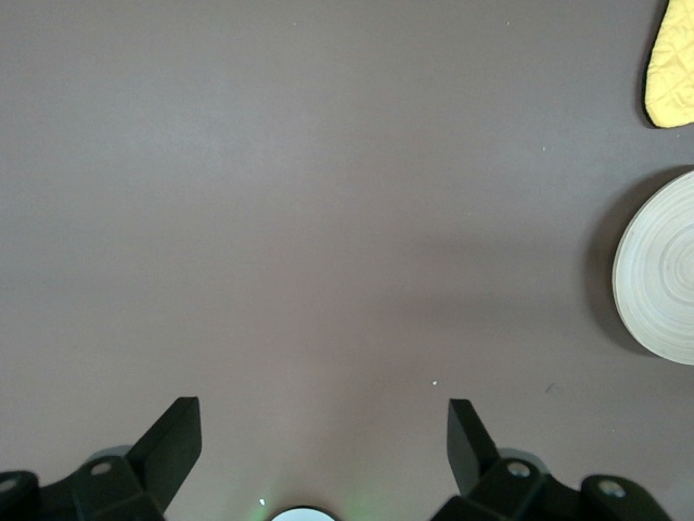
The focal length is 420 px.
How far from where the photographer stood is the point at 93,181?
0.616 meters

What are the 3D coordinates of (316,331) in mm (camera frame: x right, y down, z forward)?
(-54, 104, 662)

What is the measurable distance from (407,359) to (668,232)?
43.4cm

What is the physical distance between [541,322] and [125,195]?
2.188 ft

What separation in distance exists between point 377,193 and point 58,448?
67.8 centimetres

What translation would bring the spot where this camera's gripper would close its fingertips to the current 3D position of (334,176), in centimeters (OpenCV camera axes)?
(-1.3, -19.2, 45.1)

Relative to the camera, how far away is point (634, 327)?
25.11 inches

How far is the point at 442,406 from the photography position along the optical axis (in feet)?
2.258

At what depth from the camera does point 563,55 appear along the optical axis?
58.7cm

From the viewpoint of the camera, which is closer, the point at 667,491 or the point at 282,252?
the point at 282,252

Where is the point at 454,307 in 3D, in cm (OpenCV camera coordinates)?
(16.3, 6.6, 65.5)

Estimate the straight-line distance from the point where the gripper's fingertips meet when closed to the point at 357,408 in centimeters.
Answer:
55.2

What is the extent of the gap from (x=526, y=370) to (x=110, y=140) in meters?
0.728

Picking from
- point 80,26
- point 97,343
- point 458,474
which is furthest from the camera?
point 97,343

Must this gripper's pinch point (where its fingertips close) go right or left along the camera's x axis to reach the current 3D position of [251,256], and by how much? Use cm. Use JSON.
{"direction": "left", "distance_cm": 14.0}

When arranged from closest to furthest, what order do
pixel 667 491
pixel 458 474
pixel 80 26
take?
pixel 458 474 → pixel 80 26 → pixel 667 491

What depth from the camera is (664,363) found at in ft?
2.220

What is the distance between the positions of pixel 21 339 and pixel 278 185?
48.1cm

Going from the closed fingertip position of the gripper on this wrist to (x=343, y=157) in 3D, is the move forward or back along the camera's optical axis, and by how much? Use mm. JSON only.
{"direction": "forward", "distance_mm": 446}

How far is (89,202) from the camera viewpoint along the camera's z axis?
62.2cm

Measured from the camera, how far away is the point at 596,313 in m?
0.660

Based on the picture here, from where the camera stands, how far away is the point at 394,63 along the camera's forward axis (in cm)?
58.7

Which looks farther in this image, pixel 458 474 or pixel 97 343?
pixel 97 343

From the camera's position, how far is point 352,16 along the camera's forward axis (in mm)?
575

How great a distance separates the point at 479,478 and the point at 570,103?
0.631m

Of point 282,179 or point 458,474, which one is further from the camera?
point 282,179

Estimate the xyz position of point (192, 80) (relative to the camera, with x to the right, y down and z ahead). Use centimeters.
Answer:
(-22.3, -26.0, 59.0)
